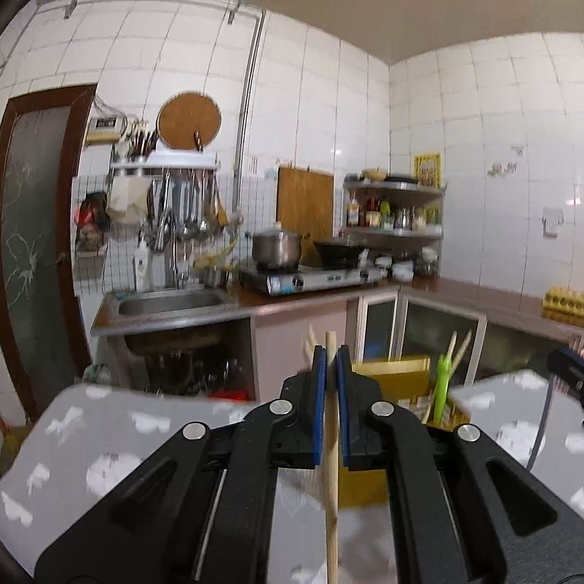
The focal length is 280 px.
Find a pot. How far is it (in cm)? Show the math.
Position in the image: (277, 247)
Opposite edges: (251, 250), (300, 250)
Apparent size = 300 - 251 = 49 px
Physical size ≈ 23.7 cm
Depth = focal length · physical size / apparent size = 280 · 23.7 / 49 = 135.4 cm
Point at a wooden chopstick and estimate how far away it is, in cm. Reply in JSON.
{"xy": [331, 494], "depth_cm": 9.5}
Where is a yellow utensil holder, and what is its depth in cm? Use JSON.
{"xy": [398, 373], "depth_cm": 30.6}
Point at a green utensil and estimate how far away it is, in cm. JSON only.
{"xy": [442, 387], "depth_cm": 30.0}
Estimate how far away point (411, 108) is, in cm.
194.1
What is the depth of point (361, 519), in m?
0.234
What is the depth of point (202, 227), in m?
1.290
